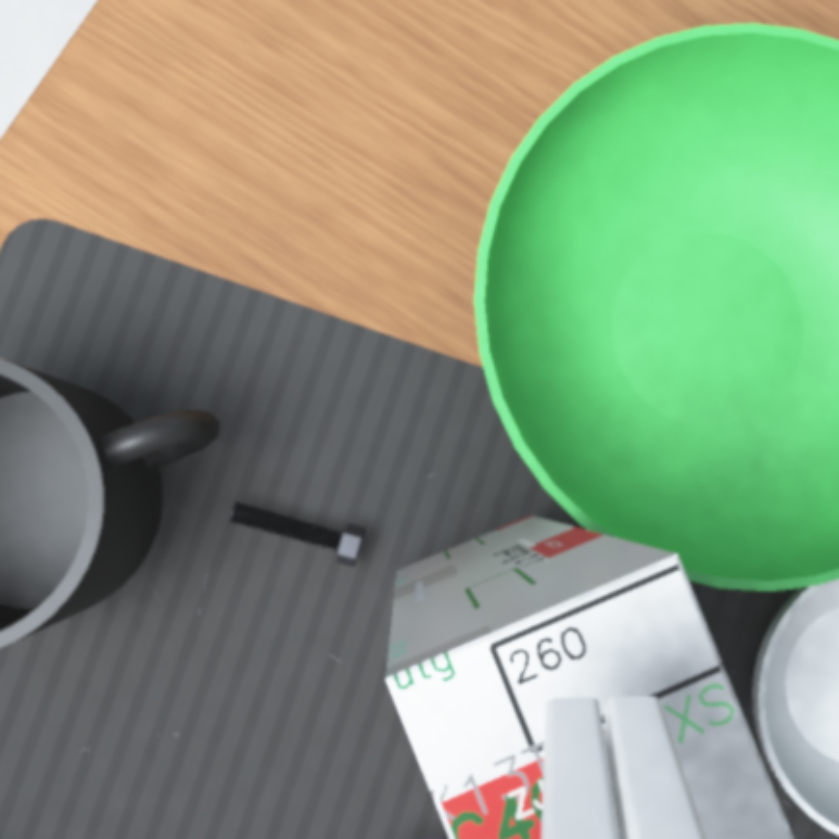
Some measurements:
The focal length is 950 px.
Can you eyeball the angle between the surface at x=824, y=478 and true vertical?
around 48 deg
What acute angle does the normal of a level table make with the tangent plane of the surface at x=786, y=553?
around 26 deg
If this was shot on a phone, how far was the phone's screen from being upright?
around 86 deg
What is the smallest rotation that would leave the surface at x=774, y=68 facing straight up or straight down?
around 67 deg
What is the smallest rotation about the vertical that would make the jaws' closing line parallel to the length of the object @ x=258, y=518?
around 17 deg
